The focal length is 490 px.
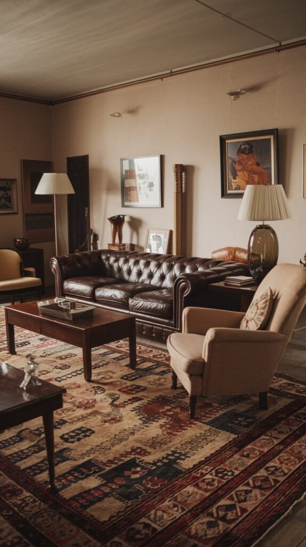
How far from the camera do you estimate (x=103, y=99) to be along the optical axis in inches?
302

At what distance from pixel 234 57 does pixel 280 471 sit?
4943mm

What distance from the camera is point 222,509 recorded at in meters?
2.33

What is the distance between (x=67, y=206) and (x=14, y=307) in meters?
4.06

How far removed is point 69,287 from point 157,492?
13.0 ft

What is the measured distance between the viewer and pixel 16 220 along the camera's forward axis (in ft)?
26.5

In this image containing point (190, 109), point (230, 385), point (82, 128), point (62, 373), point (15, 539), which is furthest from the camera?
point (82, 128)

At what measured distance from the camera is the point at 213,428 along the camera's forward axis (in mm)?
3148

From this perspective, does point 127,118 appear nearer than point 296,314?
No

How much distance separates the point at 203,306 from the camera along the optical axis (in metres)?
4.79

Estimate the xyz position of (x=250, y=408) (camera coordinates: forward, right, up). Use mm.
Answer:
(3432, 686, -948)

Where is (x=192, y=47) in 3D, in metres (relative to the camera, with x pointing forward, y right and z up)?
(5.62, 0.45, 2.59)

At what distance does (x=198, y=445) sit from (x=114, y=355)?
1877 millimetres

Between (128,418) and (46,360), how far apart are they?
1.48 metres

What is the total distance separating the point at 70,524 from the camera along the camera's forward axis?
7.28 ft

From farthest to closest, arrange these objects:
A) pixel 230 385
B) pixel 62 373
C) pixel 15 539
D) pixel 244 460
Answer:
1. pixel 62 373
2. pixel 230 385
3. pixel 244 460
4. pixel 15 539

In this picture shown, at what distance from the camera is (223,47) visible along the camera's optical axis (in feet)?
18.6

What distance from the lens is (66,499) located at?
2402mm

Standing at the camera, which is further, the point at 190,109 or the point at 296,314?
the point at 190,109

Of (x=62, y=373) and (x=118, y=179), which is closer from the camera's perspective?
(x=62, y=373)

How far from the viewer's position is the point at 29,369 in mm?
2533

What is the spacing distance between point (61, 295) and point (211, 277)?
2.40 meters

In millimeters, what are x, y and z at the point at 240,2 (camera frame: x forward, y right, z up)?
(4320, 770, 2384)
